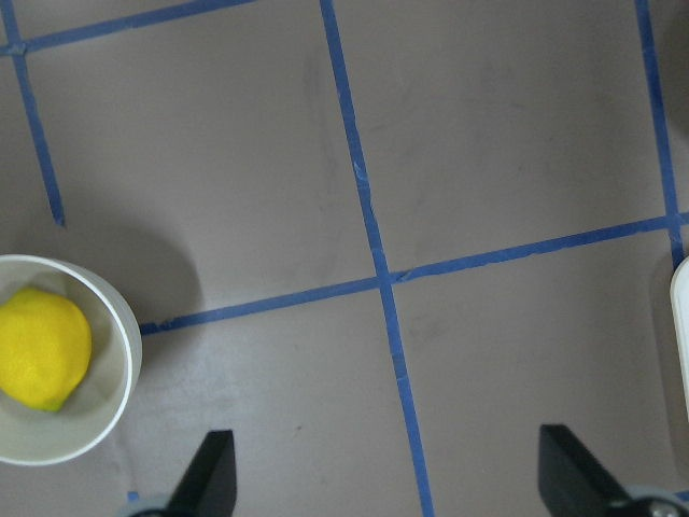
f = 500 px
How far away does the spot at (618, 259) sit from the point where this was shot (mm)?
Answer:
404 mm
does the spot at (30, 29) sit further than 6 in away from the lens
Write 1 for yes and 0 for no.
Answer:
1
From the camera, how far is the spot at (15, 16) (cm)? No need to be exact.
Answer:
38 cm
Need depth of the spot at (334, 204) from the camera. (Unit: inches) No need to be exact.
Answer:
16 in
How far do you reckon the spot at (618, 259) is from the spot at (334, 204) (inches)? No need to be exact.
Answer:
9 in
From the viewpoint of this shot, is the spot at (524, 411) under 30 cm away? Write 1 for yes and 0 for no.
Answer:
0
